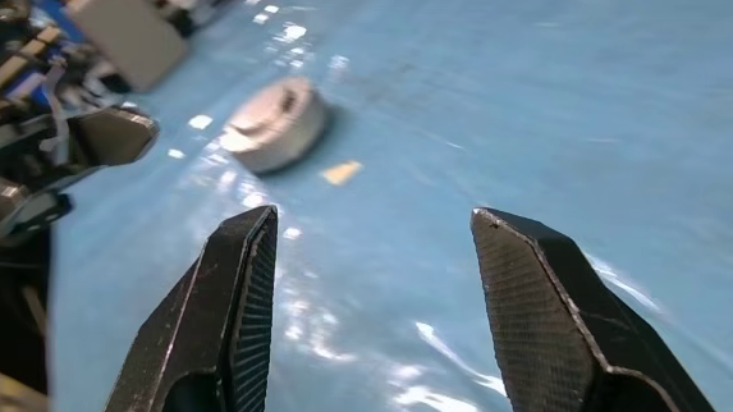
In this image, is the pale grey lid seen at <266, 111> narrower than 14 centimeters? yes
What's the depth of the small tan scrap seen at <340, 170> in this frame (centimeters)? It's about 36.9 centimeters away.
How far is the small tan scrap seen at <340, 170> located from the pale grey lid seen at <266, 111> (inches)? Around 3.6 inches.
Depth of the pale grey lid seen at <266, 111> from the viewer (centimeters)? 41.7 centimeters or so.
